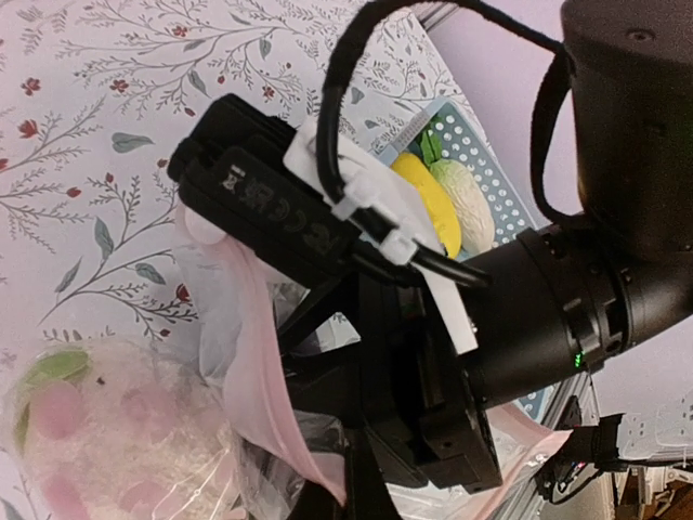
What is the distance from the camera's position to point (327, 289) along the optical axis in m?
0.150

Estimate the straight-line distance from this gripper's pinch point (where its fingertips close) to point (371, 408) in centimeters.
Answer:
1.3

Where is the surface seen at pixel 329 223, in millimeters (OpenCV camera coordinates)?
(-3, -7, 87)

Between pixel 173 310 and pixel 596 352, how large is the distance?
23.2 centimetres

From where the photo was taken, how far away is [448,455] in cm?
8.8

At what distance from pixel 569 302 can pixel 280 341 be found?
0.117m

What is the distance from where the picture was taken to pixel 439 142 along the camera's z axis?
14.89 inches

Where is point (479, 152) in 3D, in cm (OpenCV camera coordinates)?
(15.0, -11.3, 37.9)

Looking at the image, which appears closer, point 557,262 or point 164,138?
point 557,262

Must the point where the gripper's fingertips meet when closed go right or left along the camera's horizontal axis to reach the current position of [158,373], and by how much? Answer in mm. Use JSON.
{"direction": "left", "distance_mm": 115}

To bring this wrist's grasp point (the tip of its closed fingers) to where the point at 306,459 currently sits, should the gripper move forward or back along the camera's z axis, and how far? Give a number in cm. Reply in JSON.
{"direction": "back", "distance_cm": 2.1}

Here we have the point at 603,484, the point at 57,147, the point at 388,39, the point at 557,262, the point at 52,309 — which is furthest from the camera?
the point at 603,484

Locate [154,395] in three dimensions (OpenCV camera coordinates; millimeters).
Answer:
(-114, 86, 192)

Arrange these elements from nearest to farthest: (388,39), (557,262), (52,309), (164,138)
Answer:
(557,262)
(52,309)
(164,138)
(388,39)

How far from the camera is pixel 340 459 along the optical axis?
0.072 meters

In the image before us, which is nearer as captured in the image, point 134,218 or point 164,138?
point 134,218

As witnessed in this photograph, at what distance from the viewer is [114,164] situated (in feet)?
0.727

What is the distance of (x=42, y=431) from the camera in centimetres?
14.7

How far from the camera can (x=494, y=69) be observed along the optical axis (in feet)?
1.895

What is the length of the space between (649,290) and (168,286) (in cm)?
25.4

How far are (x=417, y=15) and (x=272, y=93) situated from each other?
46.3 centimetres

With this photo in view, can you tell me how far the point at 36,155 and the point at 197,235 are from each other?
20.3 cm

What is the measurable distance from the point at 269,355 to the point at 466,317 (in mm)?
54

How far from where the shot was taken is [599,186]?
81 millimetres

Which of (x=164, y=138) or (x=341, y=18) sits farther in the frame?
(x=341, y=18)

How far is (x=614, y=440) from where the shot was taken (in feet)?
1.255

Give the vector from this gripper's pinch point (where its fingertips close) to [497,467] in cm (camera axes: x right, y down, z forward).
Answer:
(5.0, 1.6, 0.6)
